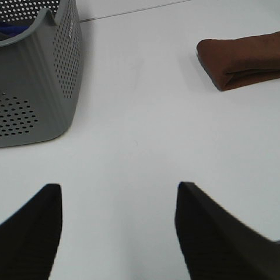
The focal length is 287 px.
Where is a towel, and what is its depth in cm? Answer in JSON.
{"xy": [253, 58], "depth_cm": 47.3}
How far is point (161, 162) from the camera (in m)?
0.42
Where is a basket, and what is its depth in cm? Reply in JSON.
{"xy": [8, 99], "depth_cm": 38.4}
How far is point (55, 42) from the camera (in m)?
0.40
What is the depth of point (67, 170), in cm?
43.1
